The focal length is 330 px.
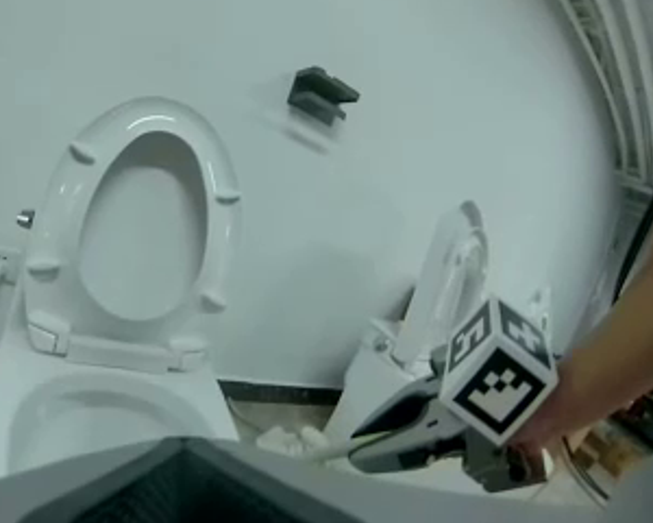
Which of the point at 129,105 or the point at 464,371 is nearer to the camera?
the point at 464,371

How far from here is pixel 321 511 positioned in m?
0.07

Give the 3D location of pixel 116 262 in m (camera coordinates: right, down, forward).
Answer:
(-0.342, -0.001, 0.468)

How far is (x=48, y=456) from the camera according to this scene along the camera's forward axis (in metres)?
0.34

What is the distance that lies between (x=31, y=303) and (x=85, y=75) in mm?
585

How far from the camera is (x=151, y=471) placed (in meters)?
0.07

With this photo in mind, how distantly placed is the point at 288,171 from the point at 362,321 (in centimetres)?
71.2

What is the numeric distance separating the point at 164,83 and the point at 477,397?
0.87m

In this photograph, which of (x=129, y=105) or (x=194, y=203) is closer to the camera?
(x=129, y=105)

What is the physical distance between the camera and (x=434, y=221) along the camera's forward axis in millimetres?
1487

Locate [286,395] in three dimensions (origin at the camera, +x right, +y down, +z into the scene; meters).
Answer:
(-0.138, 0.539, 1.285)

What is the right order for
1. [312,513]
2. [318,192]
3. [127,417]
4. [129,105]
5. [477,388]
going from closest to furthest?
[312,513]
[477,388]
[129,105]
[127,417]
[318,192]

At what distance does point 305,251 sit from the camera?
1127 mm

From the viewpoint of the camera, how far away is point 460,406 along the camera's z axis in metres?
0.25

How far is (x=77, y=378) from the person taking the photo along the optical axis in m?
0.38

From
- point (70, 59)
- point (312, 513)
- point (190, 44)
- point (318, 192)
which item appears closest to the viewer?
point (312, 513)

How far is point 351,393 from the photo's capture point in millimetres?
1118

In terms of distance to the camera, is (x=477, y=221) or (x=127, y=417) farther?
(x=477, y=221)

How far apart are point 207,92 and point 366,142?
1.865 feet

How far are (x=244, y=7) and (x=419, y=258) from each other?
114.5 centimetres

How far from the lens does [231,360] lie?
3.571ft

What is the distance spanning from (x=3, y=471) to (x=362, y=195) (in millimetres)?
1193

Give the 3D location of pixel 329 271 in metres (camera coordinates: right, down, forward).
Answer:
(0.013, 0.035, 1.218)
